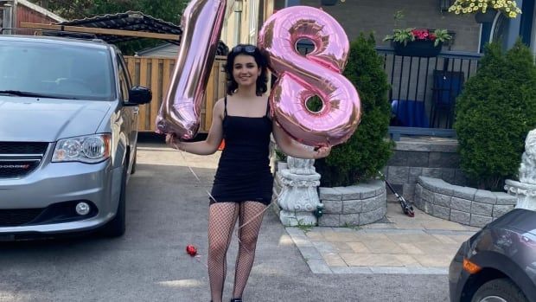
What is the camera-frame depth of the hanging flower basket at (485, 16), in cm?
786.3
